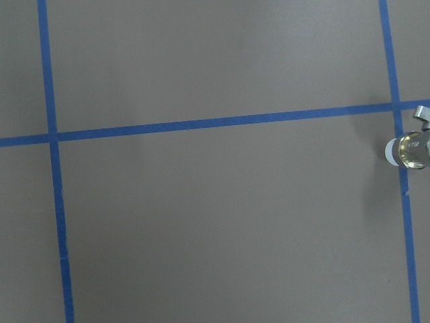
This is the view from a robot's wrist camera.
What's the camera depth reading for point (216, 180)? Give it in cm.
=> 36.4 centimetres.
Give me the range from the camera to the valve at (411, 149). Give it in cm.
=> 32.3 centimetres.
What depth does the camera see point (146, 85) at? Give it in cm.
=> 36.2 centimetres.
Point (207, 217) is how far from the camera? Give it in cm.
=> 36.4 centimetres.
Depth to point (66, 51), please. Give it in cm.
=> 35.9 centimetres.
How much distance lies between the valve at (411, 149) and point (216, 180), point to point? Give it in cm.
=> 20.9 centimetres.
